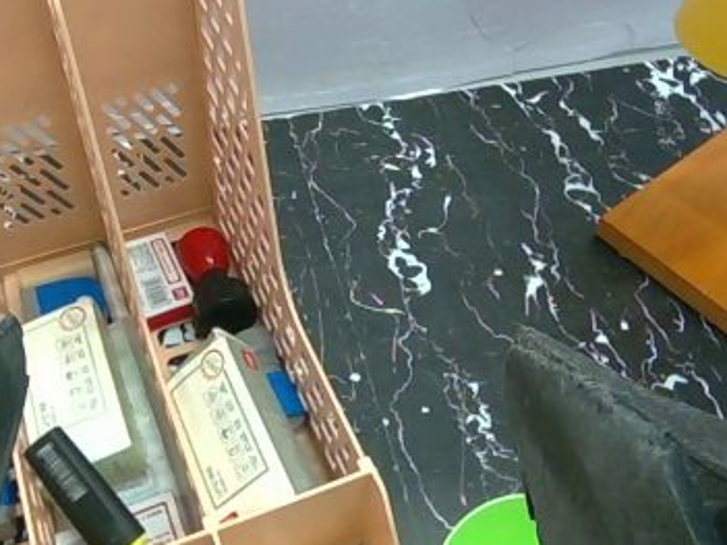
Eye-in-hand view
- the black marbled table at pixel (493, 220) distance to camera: 626 mm
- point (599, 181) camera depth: 658 mm
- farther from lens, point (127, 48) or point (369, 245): point (369, 245)
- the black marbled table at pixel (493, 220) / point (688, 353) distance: 161 mm
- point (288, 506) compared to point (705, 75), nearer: point (288, 506)
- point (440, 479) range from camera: 495 mm
